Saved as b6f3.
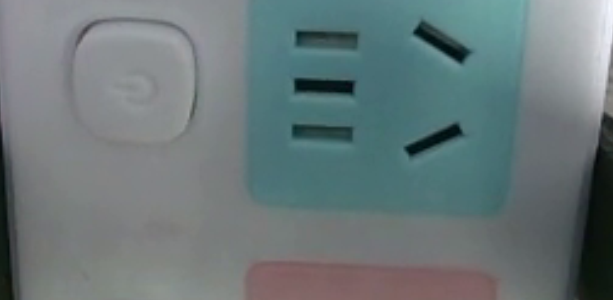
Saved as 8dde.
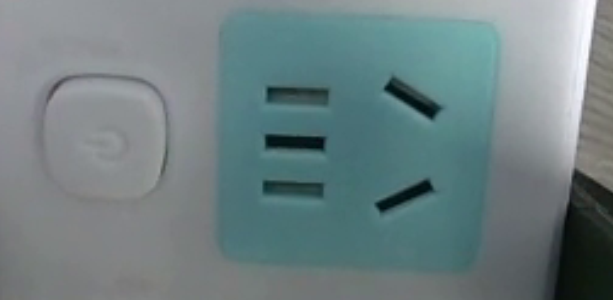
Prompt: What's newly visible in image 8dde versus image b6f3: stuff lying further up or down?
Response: Up.

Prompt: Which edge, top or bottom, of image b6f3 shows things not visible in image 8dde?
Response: Bottom.

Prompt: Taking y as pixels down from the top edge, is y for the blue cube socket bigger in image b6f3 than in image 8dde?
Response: No.

